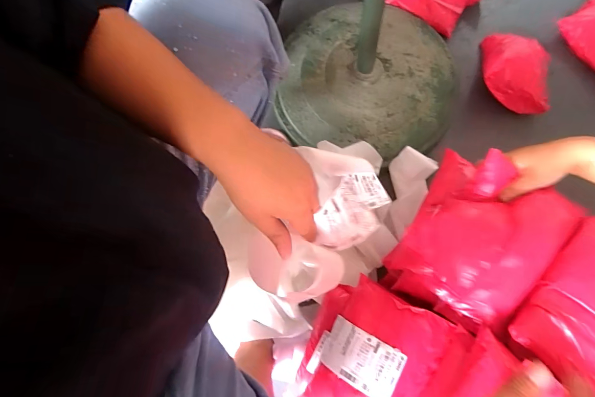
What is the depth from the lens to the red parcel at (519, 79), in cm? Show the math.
Edges: (515, 34), (515, 114)
Physical size parallel to the image plane: about 18.6 cm
Apparent size = 114 - 34 = 80 px
Focal length: about 310 px
Depth = focal length * physical size / apparent size = 310 * 18.6 / 80 = 72.1 cm
